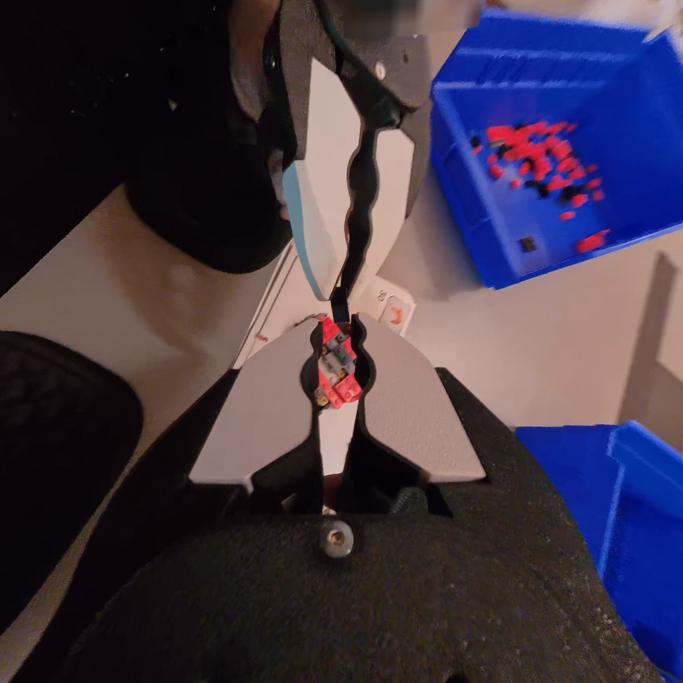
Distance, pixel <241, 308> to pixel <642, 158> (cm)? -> 51.0 cm
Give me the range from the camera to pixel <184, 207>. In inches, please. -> 8.5 in
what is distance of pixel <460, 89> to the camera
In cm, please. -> 27.9 cm
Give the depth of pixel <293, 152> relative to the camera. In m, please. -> 0.112 m
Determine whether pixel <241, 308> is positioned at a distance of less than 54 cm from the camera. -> yes
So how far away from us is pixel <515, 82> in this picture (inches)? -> 11.8 in
